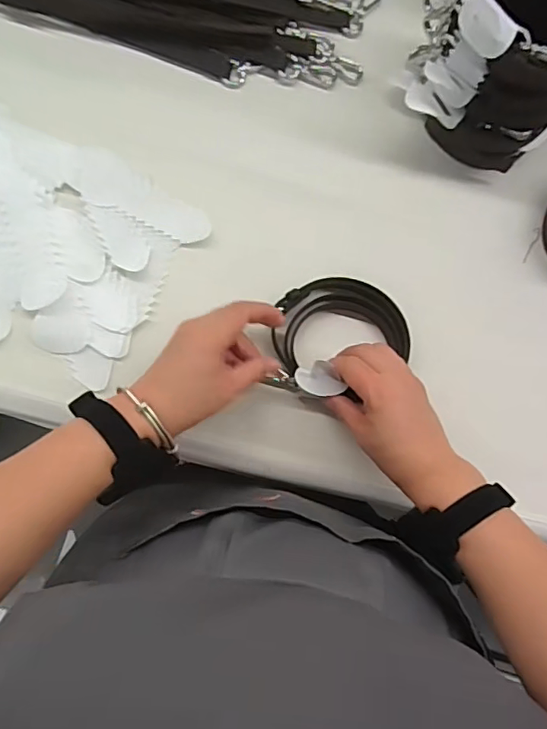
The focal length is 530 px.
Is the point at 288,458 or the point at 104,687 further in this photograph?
the point at 288,458

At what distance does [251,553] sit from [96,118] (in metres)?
0.409

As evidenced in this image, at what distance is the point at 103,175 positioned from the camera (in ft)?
1.638

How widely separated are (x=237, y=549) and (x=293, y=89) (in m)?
0.426

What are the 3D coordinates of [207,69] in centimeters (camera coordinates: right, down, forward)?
(-6.0, -27.4, 51.8)

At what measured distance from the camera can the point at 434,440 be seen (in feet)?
1.342

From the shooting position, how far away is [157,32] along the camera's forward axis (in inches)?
20.30

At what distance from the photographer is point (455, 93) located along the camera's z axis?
18.04 inches

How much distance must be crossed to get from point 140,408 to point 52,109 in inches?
11.82

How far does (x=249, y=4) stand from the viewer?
0.515 metres

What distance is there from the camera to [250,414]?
488 millimetres

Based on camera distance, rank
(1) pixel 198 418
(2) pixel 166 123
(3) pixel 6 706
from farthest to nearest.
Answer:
1. (2) pixel 166 123
2. (1) pixel 198 418
3. (3) pixel 6 706

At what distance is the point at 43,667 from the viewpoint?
0.628 feet

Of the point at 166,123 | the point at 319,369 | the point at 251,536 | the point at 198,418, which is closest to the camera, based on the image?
the point at 251,536

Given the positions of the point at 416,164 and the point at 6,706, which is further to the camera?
the point at 416,164

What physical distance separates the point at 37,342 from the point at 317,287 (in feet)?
0.827

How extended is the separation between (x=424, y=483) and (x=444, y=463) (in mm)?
23

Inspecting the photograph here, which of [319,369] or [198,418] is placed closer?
[198,418]

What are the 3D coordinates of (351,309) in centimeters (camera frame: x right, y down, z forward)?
(7.4, -5.0, 49.3)

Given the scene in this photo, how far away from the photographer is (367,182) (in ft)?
1.772

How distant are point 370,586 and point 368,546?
0.033 m

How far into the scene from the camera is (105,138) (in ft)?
1.653

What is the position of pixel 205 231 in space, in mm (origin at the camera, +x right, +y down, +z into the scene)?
(-60, -120, 495)
